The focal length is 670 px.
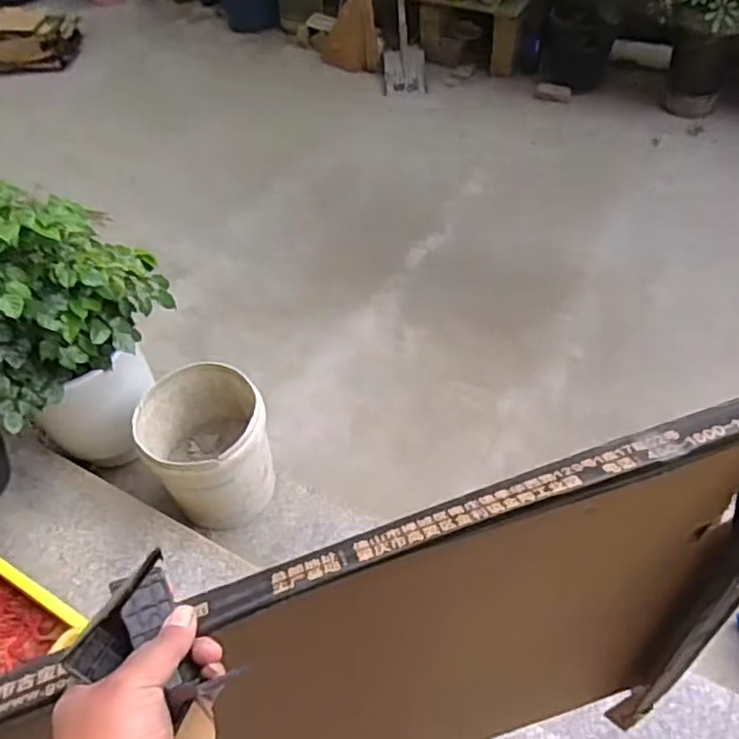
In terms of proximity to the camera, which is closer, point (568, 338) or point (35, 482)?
point (35, 482)

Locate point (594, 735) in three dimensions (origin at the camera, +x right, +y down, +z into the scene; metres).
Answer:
(0.490, 0.796, 1.456)

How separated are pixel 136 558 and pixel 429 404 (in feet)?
3.40

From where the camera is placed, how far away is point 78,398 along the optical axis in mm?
1833

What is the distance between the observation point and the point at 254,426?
163.4 cm

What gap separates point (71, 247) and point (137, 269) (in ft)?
0.50

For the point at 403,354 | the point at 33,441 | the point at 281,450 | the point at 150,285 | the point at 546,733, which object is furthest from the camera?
the point at 403,354

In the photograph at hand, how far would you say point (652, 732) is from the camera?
1457 millimetres

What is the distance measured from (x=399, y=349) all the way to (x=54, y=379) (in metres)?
1.16

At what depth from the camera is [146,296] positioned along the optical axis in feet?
5.37

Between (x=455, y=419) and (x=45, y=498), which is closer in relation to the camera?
(x=45, y=498)

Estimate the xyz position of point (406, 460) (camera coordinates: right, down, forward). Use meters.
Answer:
(0.118, 0.287, 2.107)

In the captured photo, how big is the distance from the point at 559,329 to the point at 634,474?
2079mm

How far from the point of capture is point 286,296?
8.935ft

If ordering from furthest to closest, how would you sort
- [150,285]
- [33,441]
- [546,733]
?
[33,441], [150,285], [546,733]

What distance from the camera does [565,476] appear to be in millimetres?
453

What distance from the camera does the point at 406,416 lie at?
2214 mm

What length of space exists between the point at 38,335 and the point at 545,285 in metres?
1.89

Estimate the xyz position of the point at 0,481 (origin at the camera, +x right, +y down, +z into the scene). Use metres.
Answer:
(-0.954, 0.288, 1.731)

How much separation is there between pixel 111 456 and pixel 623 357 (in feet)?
5.70

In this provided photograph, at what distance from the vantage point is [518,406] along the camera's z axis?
2.20 meters

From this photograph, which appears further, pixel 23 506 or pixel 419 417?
pixel 419 417

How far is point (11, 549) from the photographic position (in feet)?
5.41
